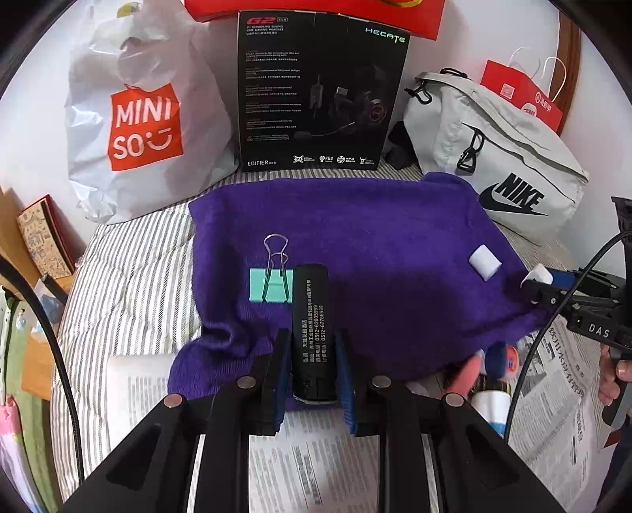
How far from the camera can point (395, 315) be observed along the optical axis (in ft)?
0.639

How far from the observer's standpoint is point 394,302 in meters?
0.202

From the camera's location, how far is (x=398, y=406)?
2.44 inches

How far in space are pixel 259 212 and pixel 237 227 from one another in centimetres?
2.8

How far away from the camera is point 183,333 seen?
175 mm

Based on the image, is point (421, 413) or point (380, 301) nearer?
point (421, 413)

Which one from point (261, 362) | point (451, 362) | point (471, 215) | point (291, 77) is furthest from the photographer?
point (471, 215)

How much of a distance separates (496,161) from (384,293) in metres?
0.267

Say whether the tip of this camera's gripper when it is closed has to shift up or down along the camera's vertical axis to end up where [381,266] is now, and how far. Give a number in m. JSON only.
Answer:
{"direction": "up", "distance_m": 0.041}

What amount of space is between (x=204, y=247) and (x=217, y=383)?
0.111 meters

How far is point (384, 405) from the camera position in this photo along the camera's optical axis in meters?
0.065

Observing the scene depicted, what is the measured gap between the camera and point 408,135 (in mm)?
344

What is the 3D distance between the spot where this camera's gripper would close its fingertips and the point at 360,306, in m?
0.078

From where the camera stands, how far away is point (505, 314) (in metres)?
0.199

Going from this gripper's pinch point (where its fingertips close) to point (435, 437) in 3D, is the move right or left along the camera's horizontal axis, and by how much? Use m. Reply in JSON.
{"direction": "right", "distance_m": 0.039}

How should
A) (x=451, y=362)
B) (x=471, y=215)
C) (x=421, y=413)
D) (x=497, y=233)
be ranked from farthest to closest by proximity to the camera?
(x=471, y=215) → (x=497, y=233) → (x=451, y=362) → (x=421, y=413)

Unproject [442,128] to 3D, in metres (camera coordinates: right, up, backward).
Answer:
(0.182, 0.204, -0.260)

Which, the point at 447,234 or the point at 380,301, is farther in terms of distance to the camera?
the point at 447,234

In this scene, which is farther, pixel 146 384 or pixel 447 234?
pixel 447 234

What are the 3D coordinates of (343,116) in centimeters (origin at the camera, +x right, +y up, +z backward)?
(4.1, 20.9, -27.2)

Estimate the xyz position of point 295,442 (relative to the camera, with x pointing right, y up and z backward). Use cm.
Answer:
(-1.2, -11.3, -13.5)

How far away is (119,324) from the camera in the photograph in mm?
169

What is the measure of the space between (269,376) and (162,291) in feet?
0.568

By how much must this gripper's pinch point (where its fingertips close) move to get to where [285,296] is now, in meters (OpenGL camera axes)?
(-0.021, 0.017, -0.059)

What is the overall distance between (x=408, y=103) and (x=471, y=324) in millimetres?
350

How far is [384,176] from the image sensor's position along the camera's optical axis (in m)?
0.347

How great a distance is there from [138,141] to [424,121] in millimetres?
382
